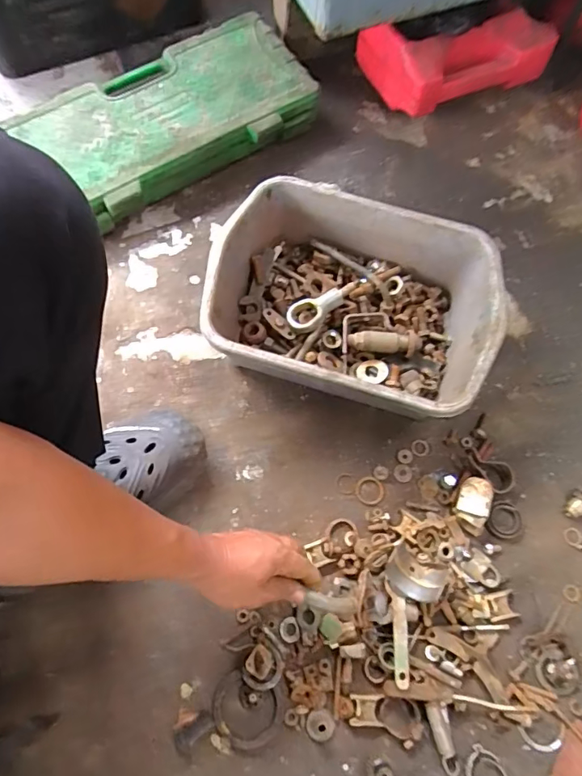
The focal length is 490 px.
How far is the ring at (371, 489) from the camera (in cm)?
61.4
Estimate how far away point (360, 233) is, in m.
0.576
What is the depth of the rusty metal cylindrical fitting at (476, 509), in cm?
59.1
